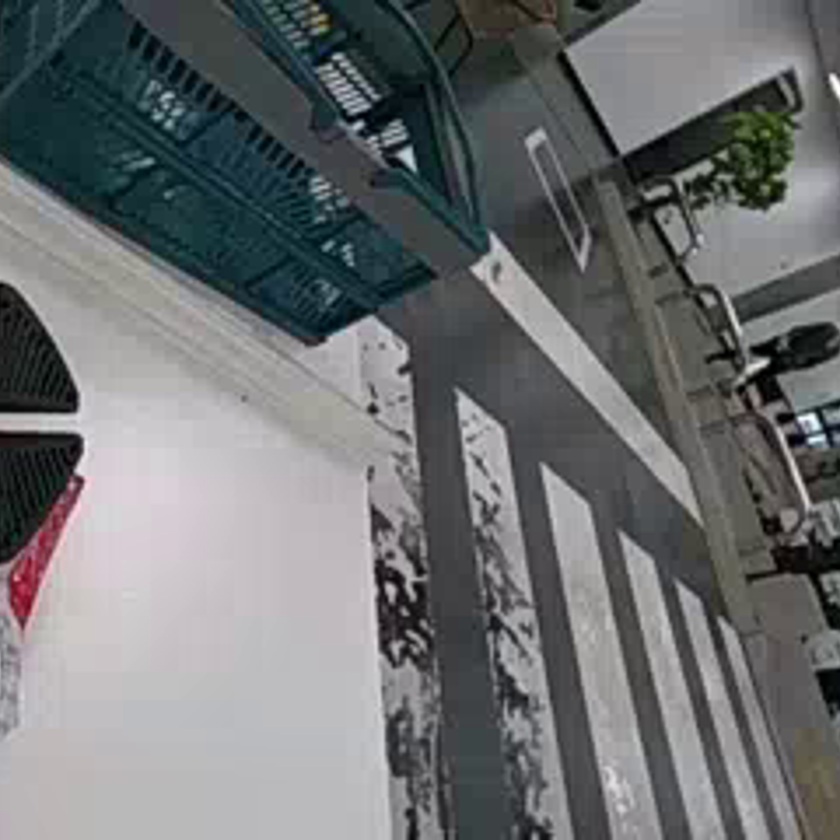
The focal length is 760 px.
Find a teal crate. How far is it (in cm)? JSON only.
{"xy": [106, 117], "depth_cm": 39.4}
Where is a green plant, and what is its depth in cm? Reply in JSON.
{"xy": [743, 183], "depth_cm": 758.5}
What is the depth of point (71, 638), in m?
0.346
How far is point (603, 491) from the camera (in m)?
3.988
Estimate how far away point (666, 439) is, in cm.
607.2
